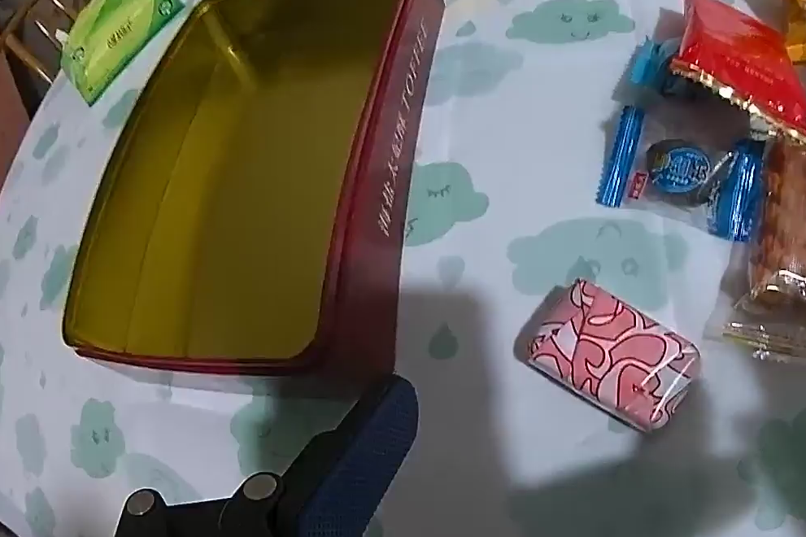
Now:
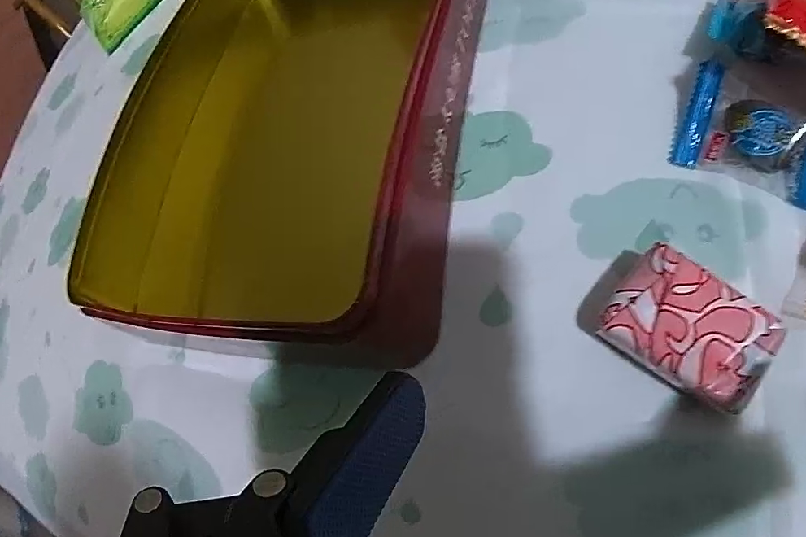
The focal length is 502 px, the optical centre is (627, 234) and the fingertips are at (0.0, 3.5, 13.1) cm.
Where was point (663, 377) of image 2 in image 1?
[589, 400]
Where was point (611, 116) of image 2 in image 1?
[543, 162]
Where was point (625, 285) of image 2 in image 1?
[550, 318]
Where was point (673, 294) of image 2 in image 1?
[590, 324]
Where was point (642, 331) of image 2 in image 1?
[564, 359]
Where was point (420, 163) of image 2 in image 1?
[370, 210]
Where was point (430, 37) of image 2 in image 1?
[376, 92]
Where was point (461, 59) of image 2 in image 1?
[407, 115]
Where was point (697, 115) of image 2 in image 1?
[620, 157]
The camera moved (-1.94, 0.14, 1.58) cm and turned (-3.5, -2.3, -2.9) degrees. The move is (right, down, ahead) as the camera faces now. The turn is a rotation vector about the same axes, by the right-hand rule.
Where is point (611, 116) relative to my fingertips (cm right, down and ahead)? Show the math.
Same point in image 1: (543, 162)
Lens distortion: small
With the camera's turn undone = (543, 162) rotated by (3.5, 2.3, 2.9) degrees = (567, 127)
Disparity in x = 567 - 611 = -44 px
Pixels from centre = 567 - 627 = -60 px
Depth = (focal length * move right - pixels from centre * move ahead) / disparity = (502 * (-1.94) - (-60) * 1.58) / (-44) = (-973.88 - (-94.8)) / (-44) = -879.08 / (-44) = 20.0 cm
Right of the camera = (x - centre x) * depth / focal length = (611 - 627) * 20.0 / 502 = -0.6 cm
Down from the camera = (y - centre y) * depth / focal length = (116 - 234) * 20.0 / 502 = -4.7 cm
Offset = (right, down, depth) - fingertips = (-0.6, -4.7, 20.0) - (0.0, 3.5, 13.1) = (-0.6, -8.2, 6.9) cm
Between the fingers? no
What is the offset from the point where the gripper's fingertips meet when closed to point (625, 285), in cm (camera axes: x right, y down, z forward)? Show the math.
Same point in image 1: (550, 318)
Lens distortion: small
With the camera's turn undone = (550, 318) rotated by (3.5, 2.3, 2.9) degrees = (568, 283)
Disparity in x = 568 - 625 = -57 px
Pixels from centre = 568 - 627 = -59 px
Depth = (focal length * move right - pixels from centre * move ahead) / disparity = (502 * (-1.94) - (-59) * 1.58) / (-57) = (-973.88 - (-93.22)) / (-57) = -880.66 / (-57) = 15.5 cm
Right of the camera = (x - centre x) * depth / focal length = (625 - 627) * 15.5 / 502 = -0.1 cm
Down from the camera = (y - centre y) * depth / focal length = (285 - 234) * 15.5 / 502 = 1.6 cm
Offset = (right, down, depth) - fingertips = (-0.1, 1.6, 15.5) - (0.0, 3.5, 13.1) = (-0.1, -1.9, 2.4) cm
Between the fingers? no
